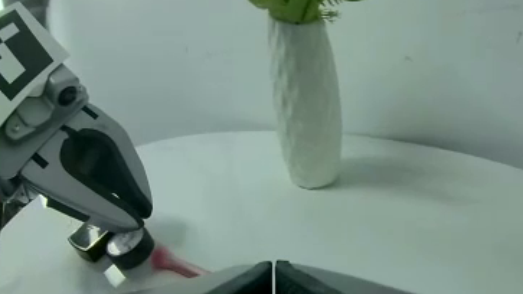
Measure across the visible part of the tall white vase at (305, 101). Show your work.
Actual size ≈ 6.4 cm
Endpoints: (274, 104), (338, 98)
Apparent size = √((338 − 274)² + (104 − 98)²) = 64 px
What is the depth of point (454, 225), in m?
0.158
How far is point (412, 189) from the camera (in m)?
0.214
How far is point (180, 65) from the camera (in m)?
0.560
